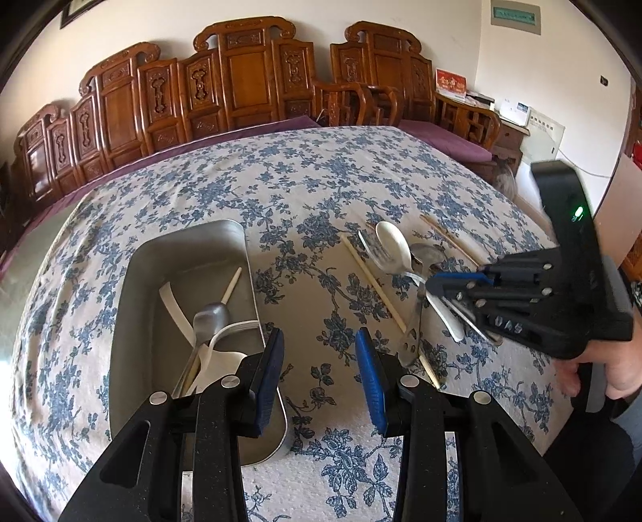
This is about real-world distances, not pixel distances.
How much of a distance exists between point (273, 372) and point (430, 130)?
1357 millimetres

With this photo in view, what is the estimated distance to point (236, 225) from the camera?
223 mm

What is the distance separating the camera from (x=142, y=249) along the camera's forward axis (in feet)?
0.658

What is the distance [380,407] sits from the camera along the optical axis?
6.8 centimetres

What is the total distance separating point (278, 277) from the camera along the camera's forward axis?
248 millimetres

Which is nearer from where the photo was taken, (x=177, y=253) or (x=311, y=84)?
(x=177, y=253)

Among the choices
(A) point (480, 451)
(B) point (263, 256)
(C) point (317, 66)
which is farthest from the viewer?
(C) point (317, 66)

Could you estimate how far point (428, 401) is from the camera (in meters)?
0.063

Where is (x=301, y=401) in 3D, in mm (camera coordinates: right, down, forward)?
(-14, 96, 167)

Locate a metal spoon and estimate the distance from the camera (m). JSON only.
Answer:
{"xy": [211, 317], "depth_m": 0.196}

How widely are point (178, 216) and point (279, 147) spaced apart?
29.8 centimetres

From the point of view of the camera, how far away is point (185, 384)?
165mm

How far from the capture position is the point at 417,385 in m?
0.071

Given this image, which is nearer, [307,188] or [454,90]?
[307,188]

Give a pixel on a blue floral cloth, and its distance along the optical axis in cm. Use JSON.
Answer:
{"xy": [305, 181], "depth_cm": 38.5}

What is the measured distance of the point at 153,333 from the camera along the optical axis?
0.196m

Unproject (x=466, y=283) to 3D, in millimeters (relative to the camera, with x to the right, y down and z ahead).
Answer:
(116, 8, 173)

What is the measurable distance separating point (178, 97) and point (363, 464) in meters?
1.432

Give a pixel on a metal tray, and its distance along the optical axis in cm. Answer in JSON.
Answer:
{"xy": [141, 321], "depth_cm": 18.2}
